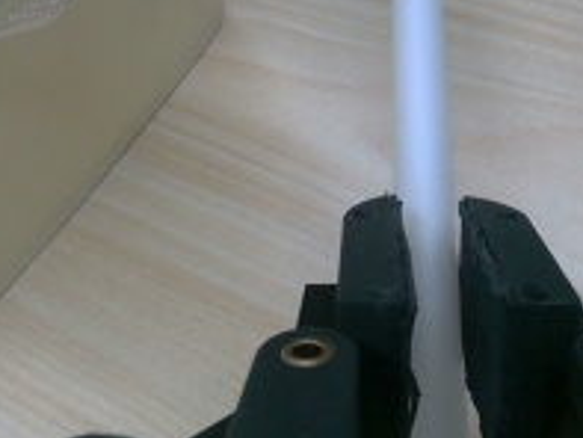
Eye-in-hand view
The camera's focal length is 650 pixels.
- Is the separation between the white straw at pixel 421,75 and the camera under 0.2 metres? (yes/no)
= yes
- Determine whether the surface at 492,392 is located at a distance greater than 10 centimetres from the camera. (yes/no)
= no
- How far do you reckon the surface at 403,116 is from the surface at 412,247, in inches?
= 1.1
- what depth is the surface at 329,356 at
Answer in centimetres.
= 7.0
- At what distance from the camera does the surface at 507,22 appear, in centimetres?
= 17.9
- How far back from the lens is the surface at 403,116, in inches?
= 4.5
